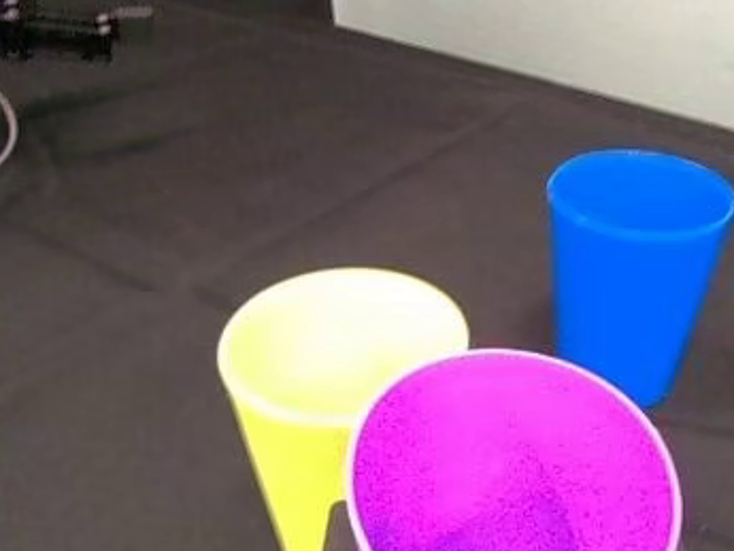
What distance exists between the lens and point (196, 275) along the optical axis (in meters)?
0.400

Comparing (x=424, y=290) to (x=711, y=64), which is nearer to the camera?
(x=424, y=290)

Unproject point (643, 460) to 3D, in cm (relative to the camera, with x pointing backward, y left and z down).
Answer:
(-15.7, -5.3, 3.6)

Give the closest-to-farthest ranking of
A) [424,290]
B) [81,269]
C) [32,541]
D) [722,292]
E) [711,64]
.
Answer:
1. [424,290]
2. [32,541]
3. [722,292]
4. [81,269]
5. [711,64]

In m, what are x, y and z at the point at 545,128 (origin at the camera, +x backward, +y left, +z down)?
(-0.531, -0.115, -0.094)

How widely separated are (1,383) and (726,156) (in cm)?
40.5

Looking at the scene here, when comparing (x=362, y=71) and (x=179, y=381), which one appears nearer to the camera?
(x=179, y=381)

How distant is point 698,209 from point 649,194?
22 millimetres

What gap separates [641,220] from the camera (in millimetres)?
319

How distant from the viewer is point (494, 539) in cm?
18.6

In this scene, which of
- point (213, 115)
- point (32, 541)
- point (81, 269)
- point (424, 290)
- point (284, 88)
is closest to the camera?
point (424, 290)

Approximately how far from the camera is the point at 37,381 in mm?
338

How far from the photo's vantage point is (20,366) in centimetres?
34.7

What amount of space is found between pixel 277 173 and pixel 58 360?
18.3 cm

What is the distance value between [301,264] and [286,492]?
19.7 cm

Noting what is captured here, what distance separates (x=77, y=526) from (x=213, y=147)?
291mm

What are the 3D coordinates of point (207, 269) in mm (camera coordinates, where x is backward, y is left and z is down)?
(-404, 74, -3)

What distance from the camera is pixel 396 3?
1016mm

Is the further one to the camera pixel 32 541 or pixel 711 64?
pixel 711 64

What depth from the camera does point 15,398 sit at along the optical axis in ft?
1.088

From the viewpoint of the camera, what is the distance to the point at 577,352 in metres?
0.302

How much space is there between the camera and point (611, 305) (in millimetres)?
277

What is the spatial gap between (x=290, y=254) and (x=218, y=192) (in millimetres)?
81
